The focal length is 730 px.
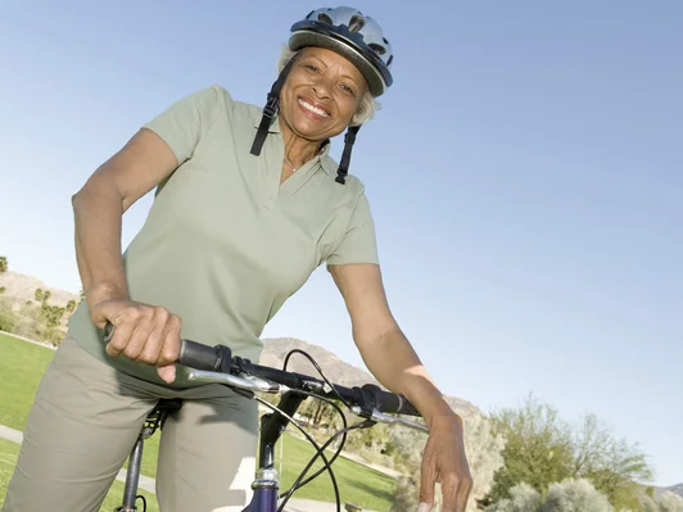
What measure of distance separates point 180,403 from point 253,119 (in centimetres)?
114

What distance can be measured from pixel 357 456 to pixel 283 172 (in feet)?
190

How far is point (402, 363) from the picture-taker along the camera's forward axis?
2684 millimetres

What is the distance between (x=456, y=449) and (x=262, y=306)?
3.32ft

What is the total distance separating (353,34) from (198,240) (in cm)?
100

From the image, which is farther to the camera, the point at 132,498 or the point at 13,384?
the point at 13,384

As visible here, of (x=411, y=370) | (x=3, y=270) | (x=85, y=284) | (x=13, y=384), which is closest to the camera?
(x=85, y=284)

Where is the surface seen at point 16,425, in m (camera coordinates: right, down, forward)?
(-11.25, 5.86, 25.45)

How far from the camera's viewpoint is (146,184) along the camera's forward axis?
2428 mm

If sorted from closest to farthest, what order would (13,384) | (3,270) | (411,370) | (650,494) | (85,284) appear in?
(85,284)
(411,370)
(650,494)
(13,384)
(3,270)

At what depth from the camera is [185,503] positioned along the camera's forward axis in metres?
2.67

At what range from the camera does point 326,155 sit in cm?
314

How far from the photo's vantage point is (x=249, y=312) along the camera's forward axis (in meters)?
2.77

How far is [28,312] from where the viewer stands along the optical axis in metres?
66.2

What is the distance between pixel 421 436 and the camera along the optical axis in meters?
23.6

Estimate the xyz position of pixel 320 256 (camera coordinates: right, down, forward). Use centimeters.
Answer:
(-9, 0, 295)

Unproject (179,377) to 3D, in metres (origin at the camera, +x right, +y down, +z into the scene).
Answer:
(-0.59, 0.44, 2.67)

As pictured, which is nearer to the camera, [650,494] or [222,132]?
[222,132]

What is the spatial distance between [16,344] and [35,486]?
41005 millimetres

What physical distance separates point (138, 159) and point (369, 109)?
1.14 metres

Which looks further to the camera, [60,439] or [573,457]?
[573,457]

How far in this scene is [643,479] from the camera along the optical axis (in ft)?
80.8

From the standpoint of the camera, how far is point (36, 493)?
2568 millimetres
